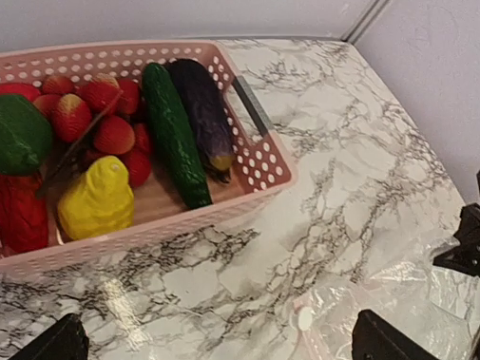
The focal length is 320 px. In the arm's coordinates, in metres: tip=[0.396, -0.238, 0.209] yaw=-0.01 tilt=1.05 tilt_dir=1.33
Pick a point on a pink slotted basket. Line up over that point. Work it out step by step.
Pink slotted basket: pixel (263, 170)
Where the gripper would land: (137, 343)
Error right in the picture ≈ 0.111 m
Error up in the picture ≈ 0.177 m
Picture right, in the arm's axes = (cos(yaw), sin(yaw)) = (cos(-0.01), sin(-0.01)) = (1.000, -0.010)
Picture up, in the arm's axes = (-sin(yaw), cos(yaw)) = (0.010, 1.000)
Move = error right × picture right + error up × picture up = 0.111 × (1.000, -0.010) + 0.177 × (0.010, 1.000) = (0.113, 0.176) m
Goal = tip + move = (0.396, -0.238) + (0.113, 0.176) = (0.509, -0.062) m
Length of the move = √(0.113² + 0.176²) = 0.209 m
Lined up before the move (within 0.02 m)? 0.209 ≥ 0.02, so no
